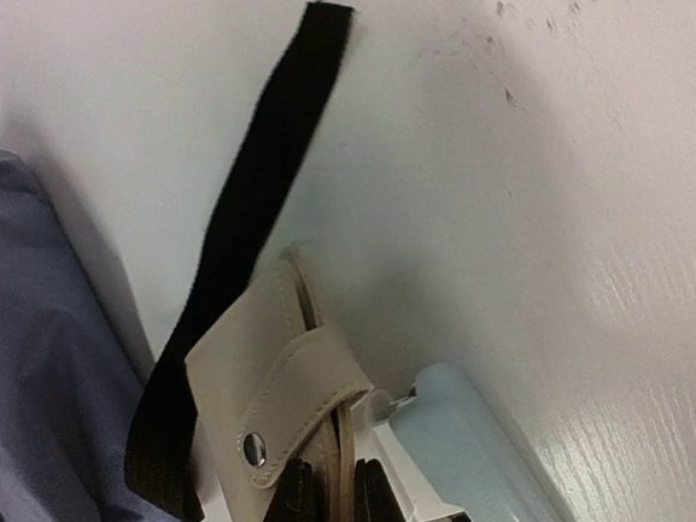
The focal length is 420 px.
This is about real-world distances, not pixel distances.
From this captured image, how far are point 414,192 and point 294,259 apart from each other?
5.0 centimetres

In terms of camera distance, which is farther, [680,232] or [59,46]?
[59,46]

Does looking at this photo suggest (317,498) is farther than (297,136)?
No

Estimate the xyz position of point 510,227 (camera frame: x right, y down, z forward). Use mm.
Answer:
(51, -11, 123)

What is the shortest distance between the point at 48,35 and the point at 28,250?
19.4cm

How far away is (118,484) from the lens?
5.71 inches

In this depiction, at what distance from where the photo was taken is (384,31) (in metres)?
0.135

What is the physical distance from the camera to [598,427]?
114 millimetres

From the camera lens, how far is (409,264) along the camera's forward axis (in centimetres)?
13.7

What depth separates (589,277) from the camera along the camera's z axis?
11.4cm

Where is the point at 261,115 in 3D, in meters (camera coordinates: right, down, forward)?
(-0.034, -0.057, 0.155)

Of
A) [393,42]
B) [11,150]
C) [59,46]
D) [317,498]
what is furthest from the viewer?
[11,150]

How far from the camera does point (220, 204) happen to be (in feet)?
0.539

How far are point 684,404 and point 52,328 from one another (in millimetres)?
248

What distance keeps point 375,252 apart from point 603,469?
11.2 cm

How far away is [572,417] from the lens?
11.7 centimetres

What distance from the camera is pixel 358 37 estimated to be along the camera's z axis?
138mm

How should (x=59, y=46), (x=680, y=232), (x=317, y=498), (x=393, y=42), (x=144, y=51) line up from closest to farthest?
(x=317, y=498) < (x=680, y=232) < (x=393, y=42) < (x=144, y=51) < (x=59, y=46)

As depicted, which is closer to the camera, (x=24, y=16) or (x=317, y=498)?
(x=317, y=498)

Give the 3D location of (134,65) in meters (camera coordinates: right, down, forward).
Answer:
(-0.114, -0.105, 0.187)

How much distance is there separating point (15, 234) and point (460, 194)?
21.2cm

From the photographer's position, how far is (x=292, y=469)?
8.5 cm

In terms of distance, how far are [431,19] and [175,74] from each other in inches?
4.77
